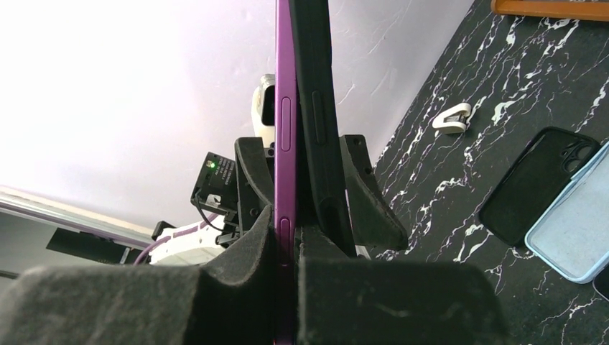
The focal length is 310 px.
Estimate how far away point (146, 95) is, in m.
0.677
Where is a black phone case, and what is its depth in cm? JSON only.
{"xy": [559, 150], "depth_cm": 37.6}
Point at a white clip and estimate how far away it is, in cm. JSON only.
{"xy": [451, 122], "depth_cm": 54.1}
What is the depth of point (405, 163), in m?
0.665
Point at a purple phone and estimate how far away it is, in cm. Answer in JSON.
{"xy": [286, 106], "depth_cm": 10.4}
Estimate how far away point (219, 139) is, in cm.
73.6
